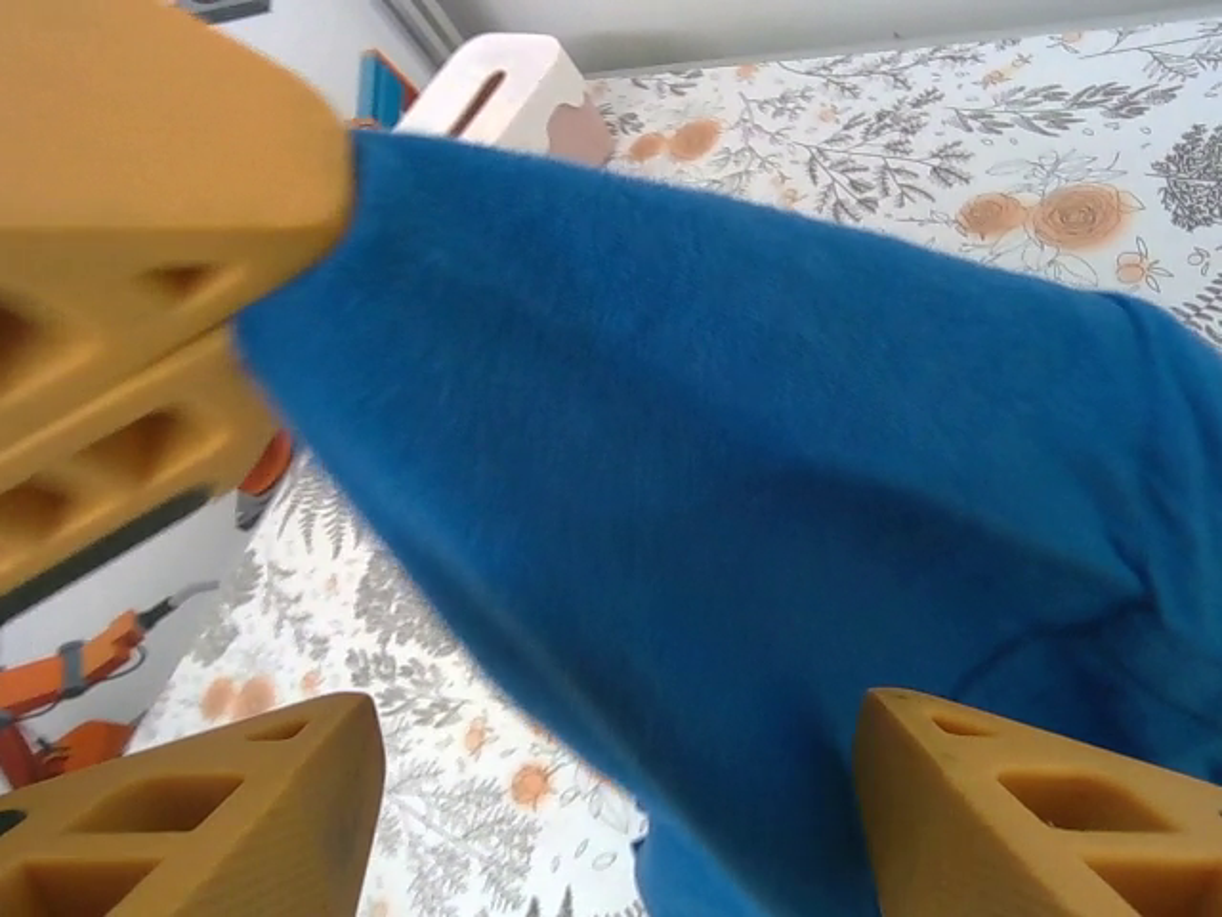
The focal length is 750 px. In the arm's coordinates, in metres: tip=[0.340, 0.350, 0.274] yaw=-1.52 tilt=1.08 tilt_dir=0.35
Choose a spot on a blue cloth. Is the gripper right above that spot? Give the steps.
Blue cloth: at (722, 467)
Going straight down, the gripper lands at: (617, 731)
Gap right in the picture ≈ 0.022 m
Gap up in the picture ≈ 0.024 m
Picture right, in the arm's axes = (cos(yaw), sin(yaw)) = (cos(-1.52), sin(-1.52)) = (0.051, -0.999)
Picture up, in the arm's axes = (-sin(yaw), cos(yaw)) = (0.999, 0.051)
Move = gap right × picture right + gap up × picture up = 0.022 × (0.051, -0.999) + 0.024 × (0.999, 0.051) = (0.025, -0.021) m
Target = tip + move = (0.340, 0.350) + (0.025, -0.021) = (0.365, 0.329) m
Length of the move = √(0.025² + (-0.021)²) = 0.033 m
Lined up (within 0.02 m)? 0.033 ≥ 0.02, so no
